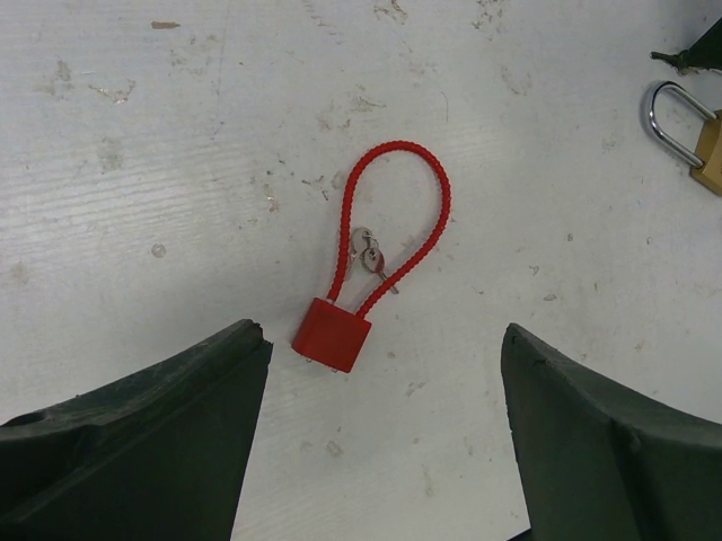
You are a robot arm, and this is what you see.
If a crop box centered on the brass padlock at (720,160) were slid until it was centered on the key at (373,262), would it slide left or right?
Left.
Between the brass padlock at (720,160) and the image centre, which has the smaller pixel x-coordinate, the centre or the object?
The centre.
